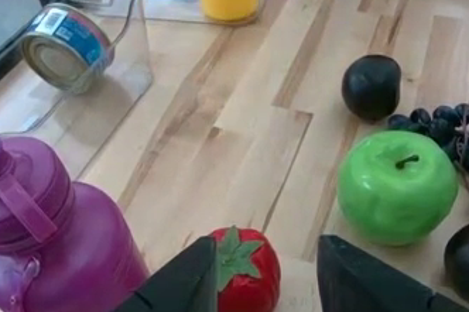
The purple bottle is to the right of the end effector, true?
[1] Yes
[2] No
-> [2] No
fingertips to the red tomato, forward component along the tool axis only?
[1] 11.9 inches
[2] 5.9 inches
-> [2] 5.9 inches
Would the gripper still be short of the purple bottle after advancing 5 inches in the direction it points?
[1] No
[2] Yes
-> [1] No
